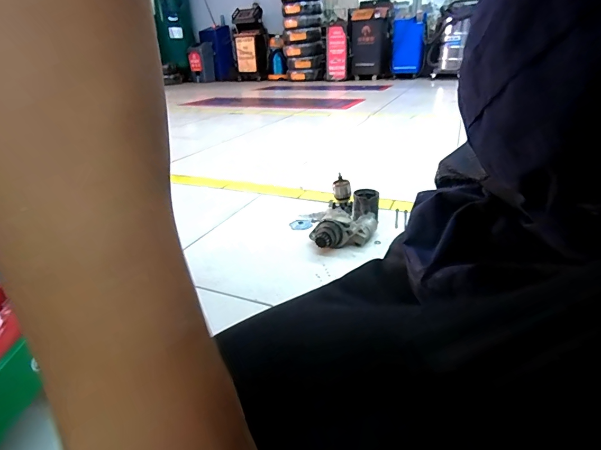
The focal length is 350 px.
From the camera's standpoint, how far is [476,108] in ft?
0.74

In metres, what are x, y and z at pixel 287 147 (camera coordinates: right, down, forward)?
(-0.101, -0.607, 2.749)

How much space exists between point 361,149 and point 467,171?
8.288 ft

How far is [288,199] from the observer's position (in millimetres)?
1194

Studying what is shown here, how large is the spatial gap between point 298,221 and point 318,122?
1967 millimetres

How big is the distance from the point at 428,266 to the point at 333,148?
2.56 metres

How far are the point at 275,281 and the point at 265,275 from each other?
3.8cm

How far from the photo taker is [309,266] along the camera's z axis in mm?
825

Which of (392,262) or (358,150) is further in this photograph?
(358,150)

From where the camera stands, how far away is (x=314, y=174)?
9.007 ft

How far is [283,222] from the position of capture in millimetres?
1052

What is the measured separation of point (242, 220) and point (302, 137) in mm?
1838

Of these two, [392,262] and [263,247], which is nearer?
[392,262]

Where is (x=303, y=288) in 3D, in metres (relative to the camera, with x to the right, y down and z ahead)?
(0.006, 0.138, 0.758)

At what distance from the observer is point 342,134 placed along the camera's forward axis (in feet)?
8.99

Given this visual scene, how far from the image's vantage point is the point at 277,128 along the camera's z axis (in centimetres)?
276.5

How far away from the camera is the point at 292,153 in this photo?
9.013ft

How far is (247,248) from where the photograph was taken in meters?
0.93

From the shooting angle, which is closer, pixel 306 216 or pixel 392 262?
pixel 392 262

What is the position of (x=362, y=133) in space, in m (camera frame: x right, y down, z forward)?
(0.481, -0.717, 2.742)

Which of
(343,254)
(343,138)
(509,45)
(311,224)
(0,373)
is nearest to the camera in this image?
(509,45)

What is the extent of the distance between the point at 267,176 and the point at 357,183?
2.340ft

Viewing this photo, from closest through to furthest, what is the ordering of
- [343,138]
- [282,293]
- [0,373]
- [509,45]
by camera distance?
[509,45] < [0,373] < [282,293] < [343,138]
